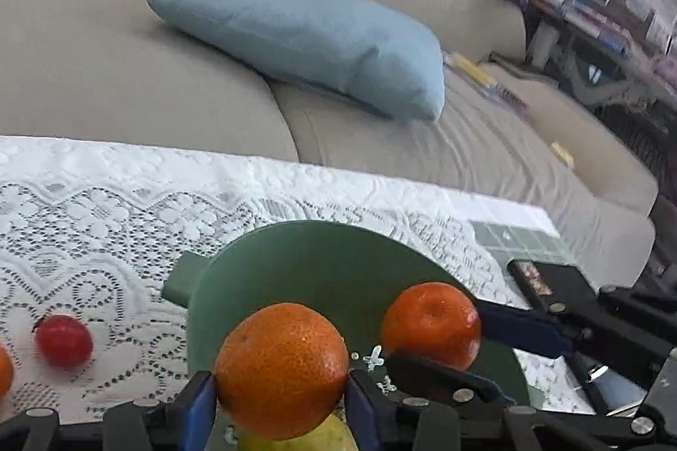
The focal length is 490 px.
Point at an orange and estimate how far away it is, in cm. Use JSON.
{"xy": [281, 368], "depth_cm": 13.1}
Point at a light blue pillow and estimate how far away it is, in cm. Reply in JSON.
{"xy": [291, 27], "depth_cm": 63.0}
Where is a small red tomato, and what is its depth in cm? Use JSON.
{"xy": [65, 344], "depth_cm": 25.4}
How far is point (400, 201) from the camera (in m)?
0.539
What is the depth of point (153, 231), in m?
0.375
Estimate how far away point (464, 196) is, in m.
0.617
